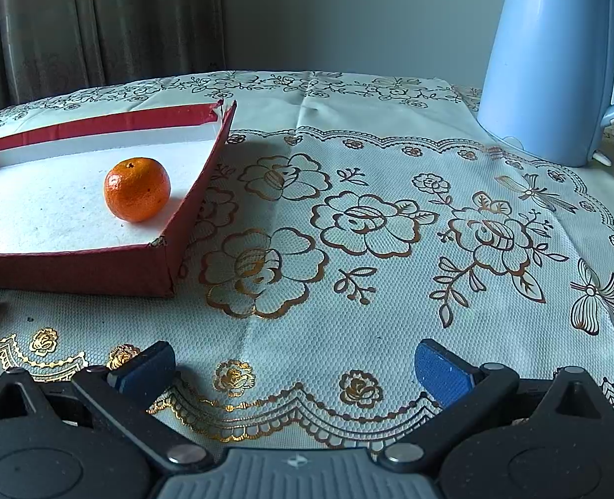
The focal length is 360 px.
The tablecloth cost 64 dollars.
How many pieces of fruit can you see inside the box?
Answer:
There is one piece of fruit in the box.
Estimate the distance between the camera and the point at <109, 239>. Tell me briefly.
Answer:
The depth is 211 mm.
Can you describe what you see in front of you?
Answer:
I see a table covered with a pale, gold-flowered cloth, holding an orange citrus fruit in a shallow red-sided box and a light blue jug-like container, with my black gripper in the foreground.
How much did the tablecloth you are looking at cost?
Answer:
The tablecloth cost 64 dollars.
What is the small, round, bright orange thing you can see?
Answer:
It looks like a small orange citrus fruit, such as a mandarin.
Give the depth of the light blue electric kettle at <552, 60> relative to the camera. Tell me briefly.
Answer:
271 mm, roughly.
Order the point at <452, 277> and the point at <128, 40> by distance to the camera: which is closest? Tell me briefly.
Answer:
The point at <452, 277> is closer.
farther from camera: the point at <87, 410> or the point at <249, 266>? Tell me briefly.
Answer:
The point at <249, 266> is the farther one.
